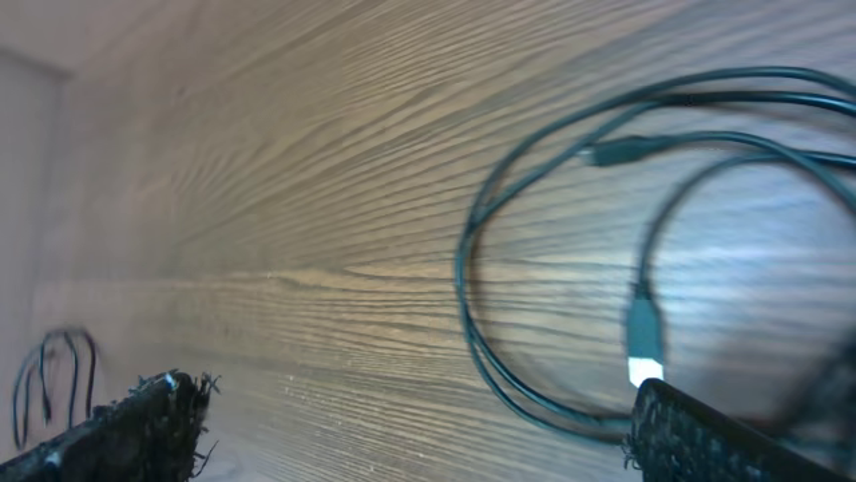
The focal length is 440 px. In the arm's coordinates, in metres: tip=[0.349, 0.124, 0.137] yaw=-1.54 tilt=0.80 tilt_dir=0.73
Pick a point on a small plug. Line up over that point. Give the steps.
Small plug: at (644, 322)
Where the gripper would land: (588, 346)
Error right in the picture ≈ 0.027 m
Error up in the picture ≈ 0.012 m
Picture right, in the arm's axes = (cos(yaw), sin(yaw)) = (cos(-1.54), sin(-1.54)) = (0.031, -1.000)
Picture up, in the arm's axes = (-sin(yaw), cos(yaw)) = (1.000, 0.031)
Move = error right × picture right + error up × picture up = 0.027 × (0.031, -1.000) + 0.012 × (1.000, 0.031) = (0.013, -0.027) m
New position = tip + move = (0.349, 0.124) + (0.013, -0.027) = (0.362, 0.097) m
Distance to move = √(0.013² + (-0.027)²) = 0.030 m
Already lined up (within 0.02 m)? 0.030 ≥ 0.02, so no
